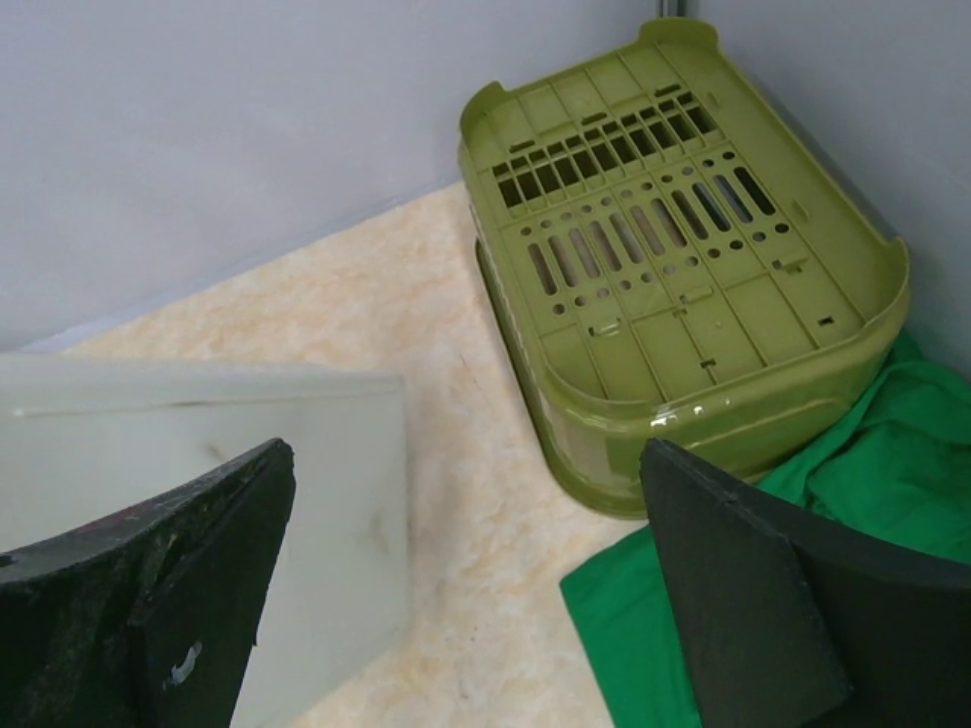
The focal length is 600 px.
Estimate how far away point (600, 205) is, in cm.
44.6
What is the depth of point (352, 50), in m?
0.56
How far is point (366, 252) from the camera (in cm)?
69.1
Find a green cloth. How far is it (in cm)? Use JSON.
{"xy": [885, 473], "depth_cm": 40.6}
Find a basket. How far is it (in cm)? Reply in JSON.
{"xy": [692, 291], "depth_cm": 39.1}
